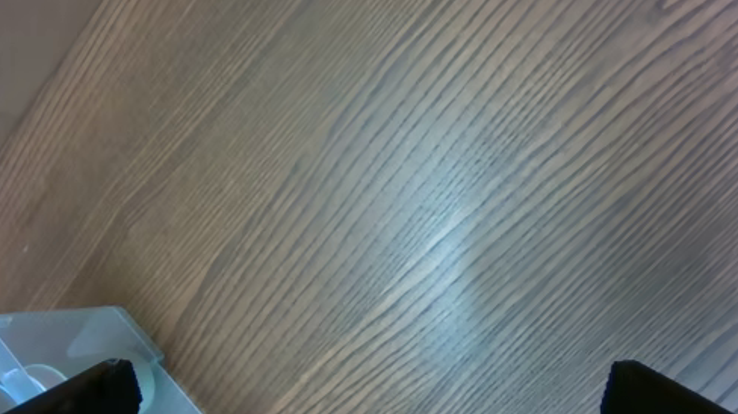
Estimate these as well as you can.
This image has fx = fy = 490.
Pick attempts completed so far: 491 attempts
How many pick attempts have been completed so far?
491 attempts
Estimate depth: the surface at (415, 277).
In this image, the depth of the surface at (415, 277) is roughly 14.1 inches.
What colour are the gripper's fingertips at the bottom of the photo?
Black
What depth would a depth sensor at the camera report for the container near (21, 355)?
The distance between the lens and the container near (21, 355) is 12.5 inches.
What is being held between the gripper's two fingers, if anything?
Nothing
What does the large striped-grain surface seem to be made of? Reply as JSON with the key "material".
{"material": "wood"}
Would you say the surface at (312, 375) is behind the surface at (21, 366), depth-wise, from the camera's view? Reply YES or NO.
YES
